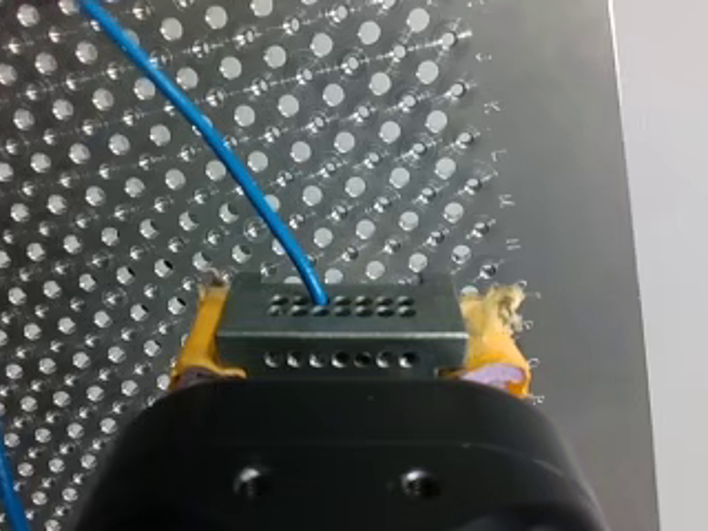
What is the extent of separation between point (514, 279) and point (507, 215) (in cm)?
3.1

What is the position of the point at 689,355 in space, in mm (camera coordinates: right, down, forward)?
(156, 42, 313)

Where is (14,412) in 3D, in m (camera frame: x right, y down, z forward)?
(-0.186, 0.080, 0.359)

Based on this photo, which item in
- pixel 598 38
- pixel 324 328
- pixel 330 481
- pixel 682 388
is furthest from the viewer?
pixel 682 388

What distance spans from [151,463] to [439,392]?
3.6 cm

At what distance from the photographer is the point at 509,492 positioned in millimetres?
71

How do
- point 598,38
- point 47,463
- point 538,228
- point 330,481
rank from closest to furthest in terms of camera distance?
point 330,481, point 598,38, point 538,228, point 47,463

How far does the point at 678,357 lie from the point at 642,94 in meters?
0.12

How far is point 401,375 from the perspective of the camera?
0.12m

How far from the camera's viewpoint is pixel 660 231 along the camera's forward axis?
11.60 inches

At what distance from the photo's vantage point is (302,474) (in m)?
0.07

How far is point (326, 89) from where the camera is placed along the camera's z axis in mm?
282

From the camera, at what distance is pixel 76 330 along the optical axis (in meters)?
0.34

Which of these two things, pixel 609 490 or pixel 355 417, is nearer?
pixel 355 417

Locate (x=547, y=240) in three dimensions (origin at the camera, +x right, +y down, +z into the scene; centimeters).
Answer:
(8.5, -1.1, 29.5)

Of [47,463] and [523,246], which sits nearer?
[523,246]

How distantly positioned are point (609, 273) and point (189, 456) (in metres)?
0.26

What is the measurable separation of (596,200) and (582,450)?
0.417ft

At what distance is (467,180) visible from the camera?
0.29 metres

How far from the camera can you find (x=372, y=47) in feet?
0.90

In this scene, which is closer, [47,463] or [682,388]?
[682,388]

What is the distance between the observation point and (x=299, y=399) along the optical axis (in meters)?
0.08
